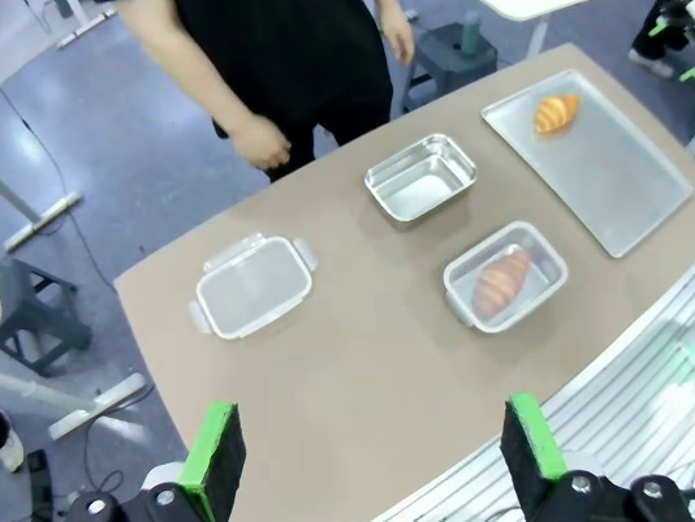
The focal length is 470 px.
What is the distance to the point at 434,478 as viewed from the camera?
65.6 centimetres

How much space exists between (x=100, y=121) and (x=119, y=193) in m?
0.545

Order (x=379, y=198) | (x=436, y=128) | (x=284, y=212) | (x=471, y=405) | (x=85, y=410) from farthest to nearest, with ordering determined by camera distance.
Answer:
(x=85, y=410) → (x=436, y=128) → (x=284, y=212) → (x=379, y=198) → (x=471, y=405)

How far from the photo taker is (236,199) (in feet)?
6.329

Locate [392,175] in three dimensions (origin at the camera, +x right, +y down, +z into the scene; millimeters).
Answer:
(82, -160, 867)

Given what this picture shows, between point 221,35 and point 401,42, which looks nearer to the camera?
point 221,35

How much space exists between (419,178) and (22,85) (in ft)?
9.748

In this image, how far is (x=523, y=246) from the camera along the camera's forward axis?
0.784 metres

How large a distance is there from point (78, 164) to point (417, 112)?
190.4cm

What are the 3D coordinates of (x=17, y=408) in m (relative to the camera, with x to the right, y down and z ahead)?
(-1.411, 0.602, 1.594)

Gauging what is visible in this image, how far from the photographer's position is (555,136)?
904 millimetres

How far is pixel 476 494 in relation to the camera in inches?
29.76

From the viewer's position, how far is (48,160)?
84.05 inches

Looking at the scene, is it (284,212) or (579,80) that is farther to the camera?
(579,80)

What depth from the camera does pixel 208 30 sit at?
2.275ft

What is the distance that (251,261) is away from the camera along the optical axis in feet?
2.687

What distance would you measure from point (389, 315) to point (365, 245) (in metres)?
0.135

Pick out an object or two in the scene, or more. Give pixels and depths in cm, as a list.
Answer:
- whole table [346,388]: 72.2 cm
